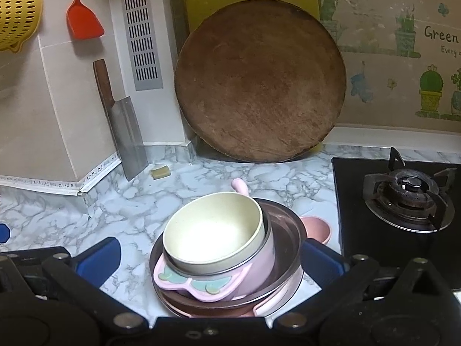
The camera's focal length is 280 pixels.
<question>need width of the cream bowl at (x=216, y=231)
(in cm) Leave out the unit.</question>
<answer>11.0</answer>
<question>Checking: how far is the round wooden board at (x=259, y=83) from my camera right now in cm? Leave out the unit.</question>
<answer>57.5</answer>
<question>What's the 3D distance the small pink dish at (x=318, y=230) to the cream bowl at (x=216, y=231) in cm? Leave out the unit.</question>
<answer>14.4</answer>
